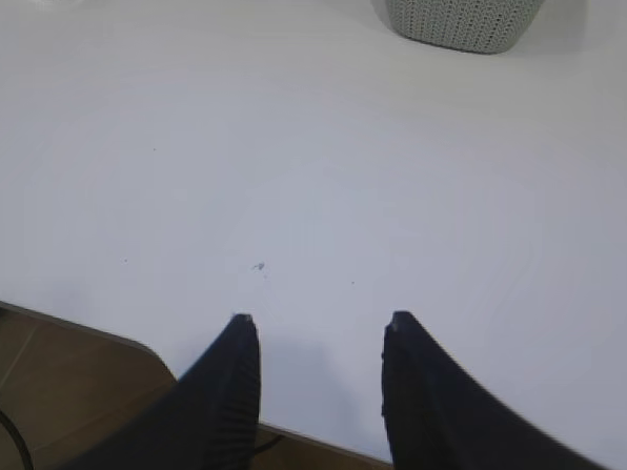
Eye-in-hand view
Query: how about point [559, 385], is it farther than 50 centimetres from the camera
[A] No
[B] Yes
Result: [A]
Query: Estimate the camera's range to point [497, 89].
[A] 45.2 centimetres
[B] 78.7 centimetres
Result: [A]
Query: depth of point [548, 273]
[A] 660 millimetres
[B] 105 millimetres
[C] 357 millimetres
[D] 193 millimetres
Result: [C]
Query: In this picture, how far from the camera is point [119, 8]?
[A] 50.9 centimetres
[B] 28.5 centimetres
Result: [A]
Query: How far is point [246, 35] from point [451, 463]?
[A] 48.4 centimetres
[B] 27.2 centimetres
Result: [A]
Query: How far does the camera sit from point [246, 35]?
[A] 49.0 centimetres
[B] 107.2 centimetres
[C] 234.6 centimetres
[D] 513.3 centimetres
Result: [A]
